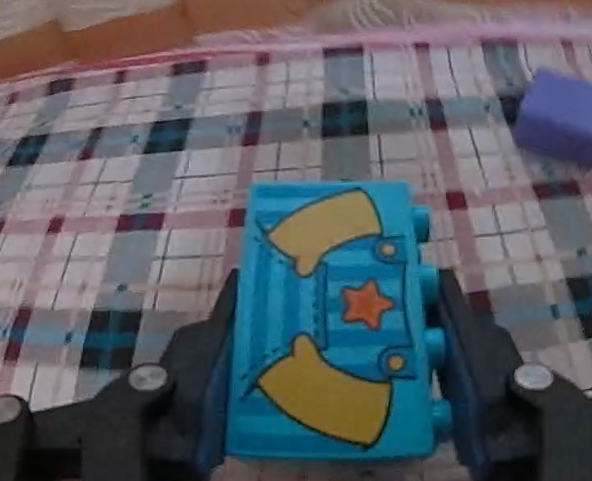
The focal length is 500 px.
the surface at [157, 108] compared to the turquoise toy brick at [330, 324], nearer: turquoise toy brick at [330, 324]
the turquoise toy brick at [330, 324] → the surface at [157, 108] length (centimetres): 18.5
the surface at [528, 390] / the purple block at [564, 119] distance (centimetres): 14.4
the purple block at [564, 119] depth estimate (centimetres): 17.7
nearer to lens (the surface at [355, 253] / the surface at [528, 390]): surface at [528, 390]
the surface at [509, 340] depth (from camera) (centimetres): 8.9
